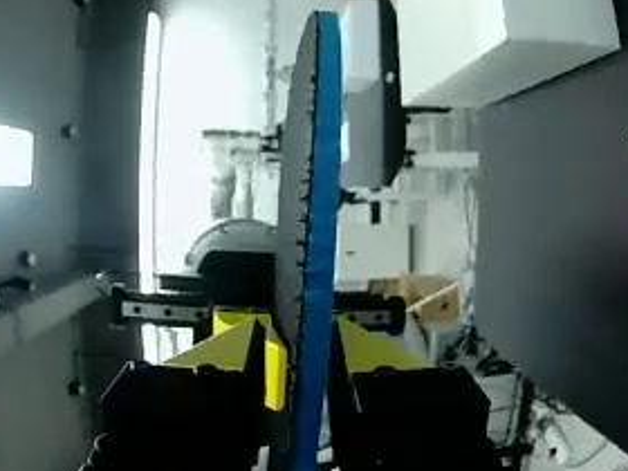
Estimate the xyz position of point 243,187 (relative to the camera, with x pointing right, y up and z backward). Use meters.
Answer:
(-0.367, 0.248, -2.441)

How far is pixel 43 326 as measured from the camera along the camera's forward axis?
10.834 feet

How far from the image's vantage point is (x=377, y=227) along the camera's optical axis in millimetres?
3940

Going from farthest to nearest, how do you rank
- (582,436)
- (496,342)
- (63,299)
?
1. (63,299)
2. (582,436)
3. (496,342)

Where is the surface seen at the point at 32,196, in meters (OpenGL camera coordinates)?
(-2.470, 0.259, -3.657)

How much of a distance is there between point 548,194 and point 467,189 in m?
2.348

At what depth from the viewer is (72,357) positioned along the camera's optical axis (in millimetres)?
4376

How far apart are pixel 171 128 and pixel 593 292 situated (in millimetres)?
4540

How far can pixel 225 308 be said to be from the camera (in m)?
0.224

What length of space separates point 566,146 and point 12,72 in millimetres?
3987

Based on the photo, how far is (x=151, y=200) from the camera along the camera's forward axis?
4551 millimetres

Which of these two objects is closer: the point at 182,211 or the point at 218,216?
the point at 218,216

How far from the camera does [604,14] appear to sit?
1.210 feet

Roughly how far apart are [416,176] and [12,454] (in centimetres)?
400.2

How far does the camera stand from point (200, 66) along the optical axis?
4460 mm

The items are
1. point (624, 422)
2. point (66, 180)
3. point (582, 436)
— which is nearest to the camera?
point (624, 422)

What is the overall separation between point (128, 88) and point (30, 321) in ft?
8.194

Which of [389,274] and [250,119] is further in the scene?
[250,119]

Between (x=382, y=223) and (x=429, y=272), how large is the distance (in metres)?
0.640

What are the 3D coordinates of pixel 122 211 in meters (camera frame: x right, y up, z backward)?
(-1.901, 0.190, -4.462)

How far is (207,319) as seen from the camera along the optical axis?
0.225 metres

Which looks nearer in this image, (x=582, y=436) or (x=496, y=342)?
(x=496, y=342)

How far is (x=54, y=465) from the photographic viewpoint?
377.5 centimetres
